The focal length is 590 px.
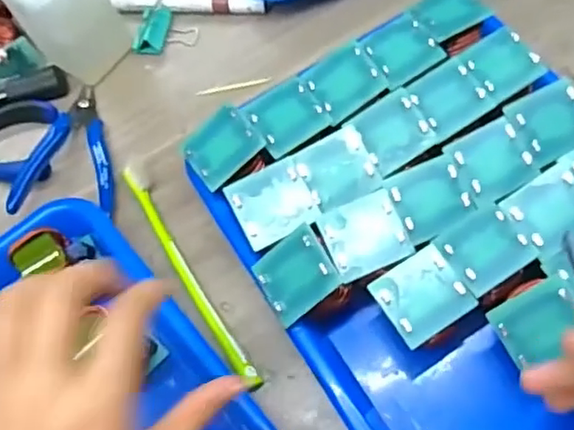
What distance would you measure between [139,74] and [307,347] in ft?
0.908

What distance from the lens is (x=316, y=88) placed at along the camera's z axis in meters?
0.400

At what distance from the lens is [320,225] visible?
0.353 m

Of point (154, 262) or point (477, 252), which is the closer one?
point (477, 252)

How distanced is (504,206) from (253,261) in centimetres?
15.6

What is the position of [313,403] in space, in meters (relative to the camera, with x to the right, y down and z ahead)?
(0.017, 0.119, 0.364)

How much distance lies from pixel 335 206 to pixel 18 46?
302mm

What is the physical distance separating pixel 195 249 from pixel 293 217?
0.091 metres

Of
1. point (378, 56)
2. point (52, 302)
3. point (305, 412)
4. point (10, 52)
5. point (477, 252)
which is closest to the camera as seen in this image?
point (52, 302)

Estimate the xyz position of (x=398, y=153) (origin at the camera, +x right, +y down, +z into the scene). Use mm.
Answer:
(71, -39, 368)

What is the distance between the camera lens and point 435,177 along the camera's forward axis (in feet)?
1.163

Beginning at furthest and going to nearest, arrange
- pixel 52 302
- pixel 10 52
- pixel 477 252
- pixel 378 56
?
pixel 10 52
pixel 378 56
pixel 477 252
pixel 52 302

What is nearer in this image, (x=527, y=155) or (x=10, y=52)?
(x=527, y=155)

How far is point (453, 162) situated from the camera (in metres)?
0.355

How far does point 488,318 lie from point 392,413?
0.270 ft

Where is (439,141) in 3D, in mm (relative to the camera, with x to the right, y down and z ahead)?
(97, -47, 369)

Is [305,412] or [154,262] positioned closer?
[305,412]

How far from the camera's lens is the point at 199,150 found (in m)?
0.392

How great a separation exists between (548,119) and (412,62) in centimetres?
9.8

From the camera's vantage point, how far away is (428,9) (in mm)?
417

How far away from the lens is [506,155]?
1.157 ft

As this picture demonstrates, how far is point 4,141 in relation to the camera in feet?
1.603

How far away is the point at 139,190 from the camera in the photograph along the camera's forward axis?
17.15 inches
